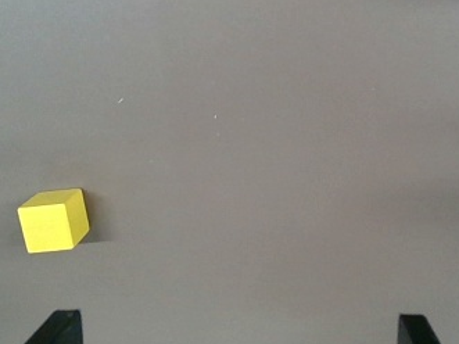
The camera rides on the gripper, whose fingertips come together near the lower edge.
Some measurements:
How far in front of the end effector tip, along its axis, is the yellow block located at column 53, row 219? Approx. 36.5 centimeters.
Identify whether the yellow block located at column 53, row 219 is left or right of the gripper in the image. Left.
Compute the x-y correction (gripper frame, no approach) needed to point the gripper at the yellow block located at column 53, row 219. 21.2 centimeters left and 7.0 centimeters down.
